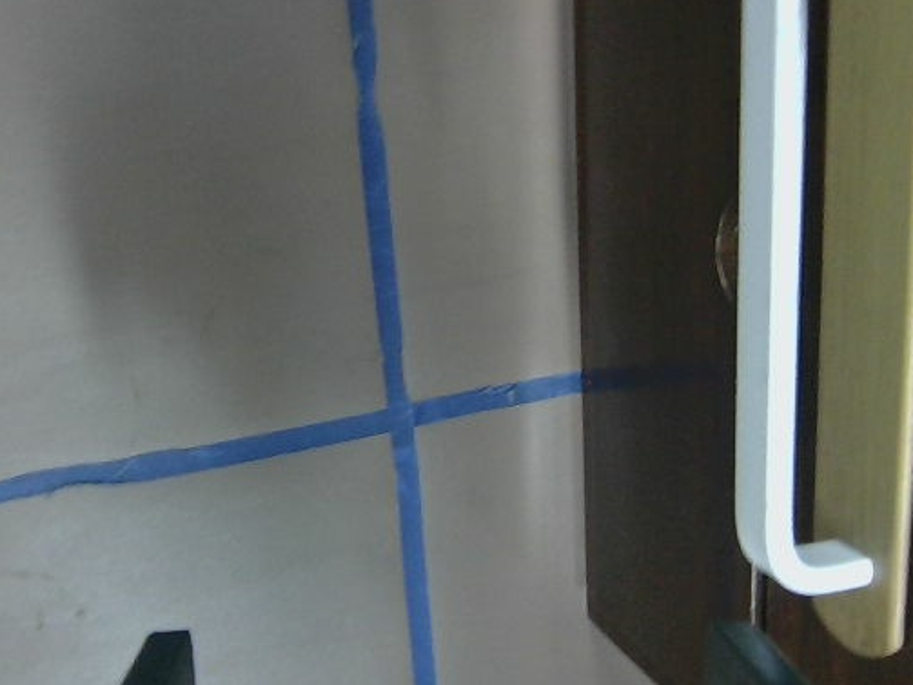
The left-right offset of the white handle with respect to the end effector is 95 millimetres right.
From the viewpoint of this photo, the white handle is 210 millimetres away.
